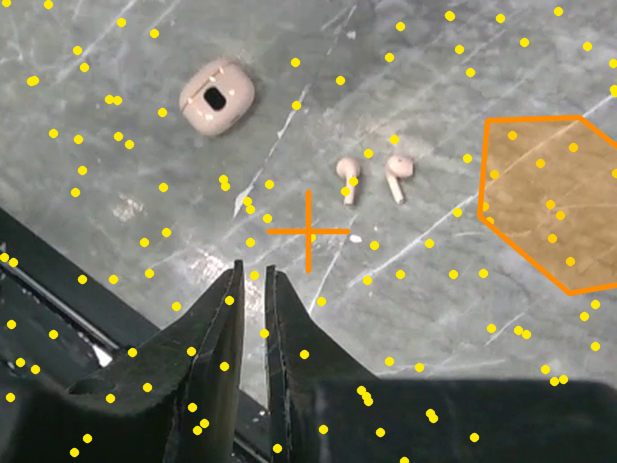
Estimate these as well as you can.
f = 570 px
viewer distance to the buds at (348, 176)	374 mm.
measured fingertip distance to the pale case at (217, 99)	269 mm.
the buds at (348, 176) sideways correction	Right: 53 mm.
